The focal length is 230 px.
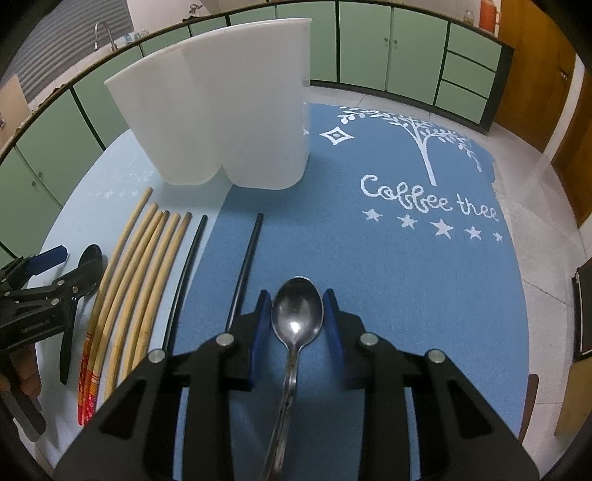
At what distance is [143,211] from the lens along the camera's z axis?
17.7cm

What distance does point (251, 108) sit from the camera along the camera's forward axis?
11.3cm

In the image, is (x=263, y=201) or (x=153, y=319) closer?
(x=153, y=319)

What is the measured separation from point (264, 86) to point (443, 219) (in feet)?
0.499

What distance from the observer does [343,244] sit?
14.3 centimetres

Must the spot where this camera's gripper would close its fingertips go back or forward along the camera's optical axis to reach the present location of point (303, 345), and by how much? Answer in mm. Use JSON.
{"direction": "back", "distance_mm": 20}

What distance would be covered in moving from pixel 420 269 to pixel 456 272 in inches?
1.16

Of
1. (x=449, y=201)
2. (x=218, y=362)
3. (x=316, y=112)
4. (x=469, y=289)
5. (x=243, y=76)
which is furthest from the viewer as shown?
(x=316, y=112)

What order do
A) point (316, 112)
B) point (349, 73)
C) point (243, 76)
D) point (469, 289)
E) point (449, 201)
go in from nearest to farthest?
point (243, 76), point (469, 289), point (449, 201), point (316, 112), point (349, 73)

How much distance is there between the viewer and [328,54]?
1.226 metres

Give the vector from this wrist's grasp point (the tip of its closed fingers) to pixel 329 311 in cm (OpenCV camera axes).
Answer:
(1.5, -0.2, -2.1)

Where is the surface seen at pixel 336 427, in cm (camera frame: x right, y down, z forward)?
(2.0, 9.5, 8.7)

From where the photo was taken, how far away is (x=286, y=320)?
0.372 ft

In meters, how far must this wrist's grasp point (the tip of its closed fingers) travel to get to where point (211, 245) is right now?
0.073

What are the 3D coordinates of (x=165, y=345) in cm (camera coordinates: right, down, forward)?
(-8.1, 6.3, 11.2)

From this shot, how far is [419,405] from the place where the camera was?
0.179 feet

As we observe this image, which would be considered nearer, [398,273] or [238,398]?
[238,398]

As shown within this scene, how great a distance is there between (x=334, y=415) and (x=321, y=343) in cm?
4.1

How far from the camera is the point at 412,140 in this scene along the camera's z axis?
0.200 meters

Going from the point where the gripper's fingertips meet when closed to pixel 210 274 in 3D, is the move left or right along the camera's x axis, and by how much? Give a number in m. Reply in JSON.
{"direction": "left", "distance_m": 0.057}

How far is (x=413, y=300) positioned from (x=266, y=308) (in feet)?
0.277

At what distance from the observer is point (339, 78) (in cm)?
137.0

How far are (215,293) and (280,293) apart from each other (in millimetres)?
43

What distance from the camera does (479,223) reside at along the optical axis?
0.466 ft

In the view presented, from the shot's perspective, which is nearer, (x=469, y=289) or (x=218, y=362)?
(x=218, y=362)

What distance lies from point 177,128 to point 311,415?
0.201 m

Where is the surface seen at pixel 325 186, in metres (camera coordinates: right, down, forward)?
(0.021, -0.043, 0.171)
